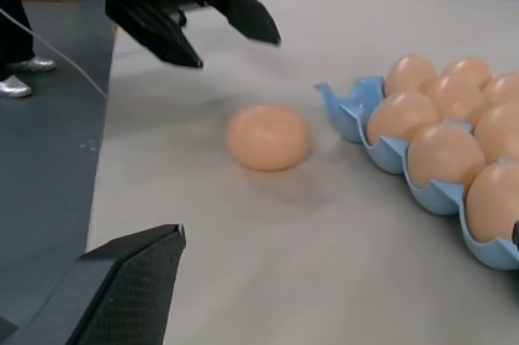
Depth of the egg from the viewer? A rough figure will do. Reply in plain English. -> The camera is separated from the egg by 281 mm.
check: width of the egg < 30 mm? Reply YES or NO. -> NO
